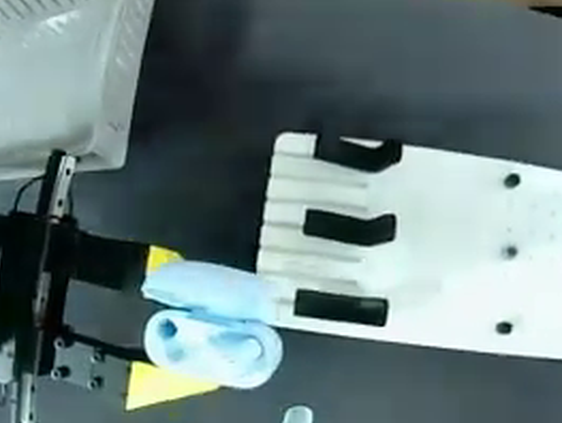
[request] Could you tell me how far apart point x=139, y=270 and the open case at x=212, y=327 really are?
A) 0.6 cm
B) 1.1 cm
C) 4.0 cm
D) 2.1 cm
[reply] C) 4.0 cm
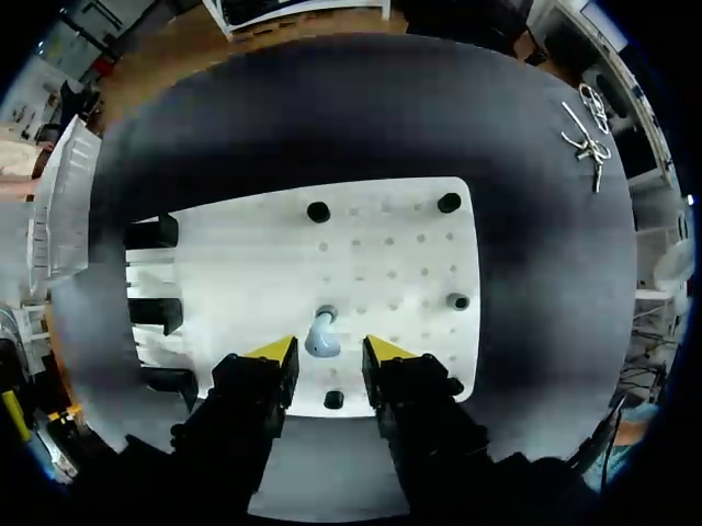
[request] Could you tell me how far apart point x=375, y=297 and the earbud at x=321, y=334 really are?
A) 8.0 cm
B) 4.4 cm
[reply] B) 4.4 cm
